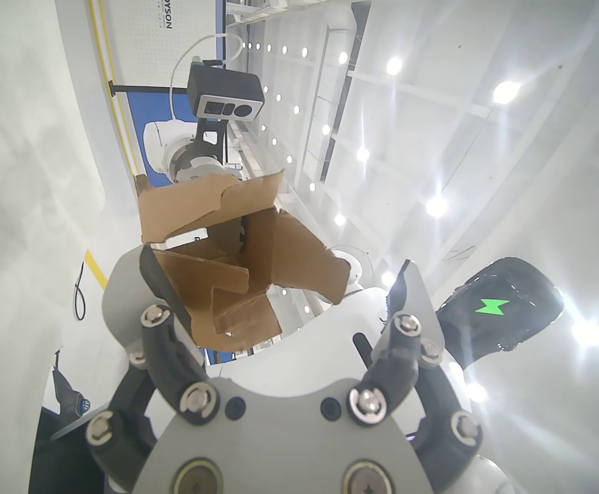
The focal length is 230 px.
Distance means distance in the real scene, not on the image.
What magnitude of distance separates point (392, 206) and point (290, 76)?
477.4 cm

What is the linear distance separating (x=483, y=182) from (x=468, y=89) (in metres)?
1.503

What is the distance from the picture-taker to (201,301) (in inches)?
5.08

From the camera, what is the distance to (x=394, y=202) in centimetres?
463.6

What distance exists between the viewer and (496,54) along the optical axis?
2913 millimetres

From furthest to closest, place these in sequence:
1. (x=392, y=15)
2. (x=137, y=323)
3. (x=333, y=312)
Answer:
(x=392, y=15) > (x=333, y=312) > (x=137, y=323)

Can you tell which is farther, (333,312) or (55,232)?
(333,312)

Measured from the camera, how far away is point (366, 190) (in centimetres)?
516.8

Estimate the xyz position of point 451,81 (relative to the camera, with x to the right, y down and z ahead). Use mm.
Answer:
(2726, -2792, 3437)

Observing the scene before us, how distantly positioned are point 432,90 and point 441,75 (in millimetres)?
242

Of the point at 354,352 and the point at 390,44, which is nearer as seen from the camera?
the point at 354,352

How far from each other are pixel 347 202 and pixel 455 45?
3392 mm

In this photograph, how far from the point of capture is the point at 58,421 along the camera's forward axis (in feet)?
1.690

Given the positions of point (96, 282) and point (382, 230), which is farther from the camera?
point (382, 230)

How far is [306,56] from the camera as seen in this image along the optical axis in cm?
552.3

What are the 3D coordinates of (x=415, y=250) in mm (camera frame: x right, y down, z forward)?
(2754, -6, 4714)

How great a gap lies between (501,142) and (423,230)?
1.870 meters

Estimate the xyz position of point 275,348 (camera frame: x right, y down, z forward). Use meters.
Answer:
(-0.022, 0.195, 0.447)

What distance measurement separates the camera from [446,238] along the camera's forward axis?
4.214 meters

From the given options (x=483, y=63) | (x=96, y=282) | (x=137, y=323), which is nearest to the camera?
(x=137, y=323)

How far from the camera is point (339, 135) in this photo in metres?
5.515

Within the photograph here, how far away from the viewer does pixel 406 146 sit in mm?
4275

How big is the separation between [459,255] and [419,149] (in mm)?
2166
